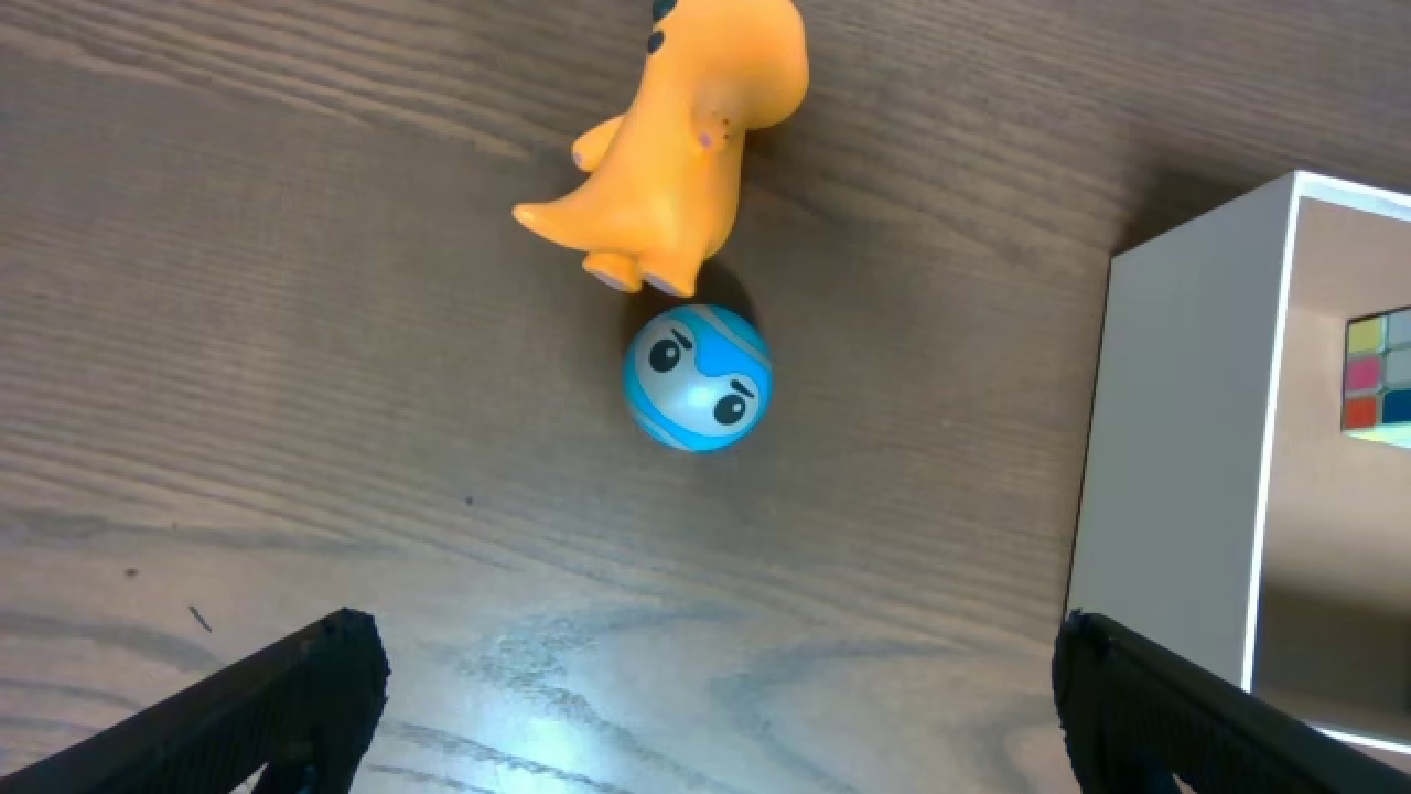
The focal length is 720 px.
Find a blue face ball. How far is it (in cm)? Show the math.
Location: (697, 378)
Edge pixels: (697, 305), (697, 451)
Size in pixels = 451 - 305 = 146 px
Physical size: about 5.5 cm
Distance = focal length * physical size / size in pixels = 720 * 5.5 / 146 = 27.1 cm
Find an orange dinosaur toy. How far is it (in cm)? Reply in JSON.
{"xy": [649, 212], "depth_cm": 26.8}
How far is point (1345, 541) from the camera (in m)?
0.34
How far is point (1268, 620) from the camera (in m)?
0.33
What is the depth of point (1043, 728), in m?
0.32
